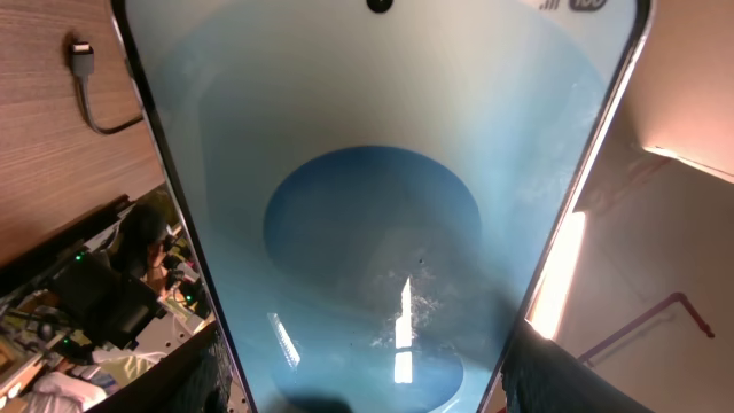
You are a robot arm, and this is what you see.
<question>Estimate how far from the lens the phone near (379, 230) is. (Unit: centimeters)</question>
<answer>~7.6 centimeters</answer>
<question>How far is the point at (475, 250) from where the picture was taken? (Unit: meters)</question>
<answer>~0.079 meters</answer>
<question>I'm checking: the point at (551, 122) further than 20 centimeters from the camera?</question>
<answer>no</answer>
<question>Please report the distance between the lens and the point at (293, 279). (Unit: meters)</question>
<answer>~0.083 meters</answer>
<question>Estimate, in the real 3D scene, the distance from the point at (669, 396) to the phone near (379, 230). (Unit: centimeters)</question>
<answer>~266.1 centimeters</answer>
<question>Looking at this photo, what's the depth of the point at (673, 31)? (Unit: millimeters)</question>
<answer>~500 millimeters</answer>
